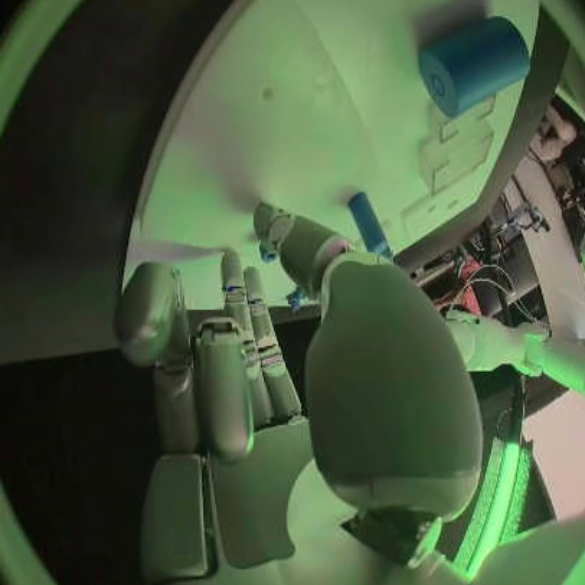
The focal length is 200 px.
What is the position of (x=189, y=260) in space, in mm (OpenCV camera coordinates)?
(-74, -19, 130)

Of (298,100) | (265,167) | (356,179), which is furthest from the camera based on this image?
(356,179)

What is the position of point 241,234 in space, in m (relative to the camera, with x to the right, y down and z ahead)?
(-0.036, -0.033, 0.133)

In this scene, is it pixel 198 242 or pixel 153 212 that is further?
pixel 198 242

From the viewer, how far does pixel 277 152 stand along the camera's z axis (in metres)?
0.09

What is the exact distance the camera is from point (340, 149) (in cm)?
10.4

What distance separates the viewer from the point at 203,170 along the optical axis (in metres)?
0.08

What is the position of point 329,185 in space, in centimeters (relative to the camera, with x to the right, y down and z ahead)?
(2.5, -6.0, 12.7)

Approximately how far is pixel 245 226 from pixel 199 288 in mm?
79

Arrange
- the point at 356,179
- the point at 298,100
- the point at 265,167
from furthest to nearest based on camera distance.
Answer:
the point at 356,179 > the point at 265,167 > the point at 298,100

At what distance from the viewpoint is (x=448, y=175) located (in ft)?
0.42

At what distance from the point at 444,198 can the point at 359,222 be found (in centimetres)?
16.4

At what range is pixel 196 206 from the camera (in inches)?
3.84

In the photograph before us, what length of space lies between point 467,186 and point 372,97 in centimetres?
23.2

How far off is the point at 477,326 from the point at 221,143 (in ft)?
1.66

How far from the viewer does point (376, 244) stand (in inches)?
4.99

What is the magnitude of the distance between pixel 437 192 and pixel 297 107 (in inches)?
6.10

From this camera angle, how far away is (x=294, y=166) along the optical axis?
0.341ft

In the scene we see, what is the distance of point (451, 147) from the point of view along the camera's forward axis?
10.6 centimetres

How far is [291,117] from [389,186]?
11.4 cm

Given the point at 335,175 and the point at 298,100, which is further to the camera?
the point at 335,175

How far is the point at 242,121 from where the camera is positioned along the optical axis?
72 millimetres

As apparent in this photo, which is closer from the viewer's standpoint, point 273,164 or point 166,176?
point 166,176
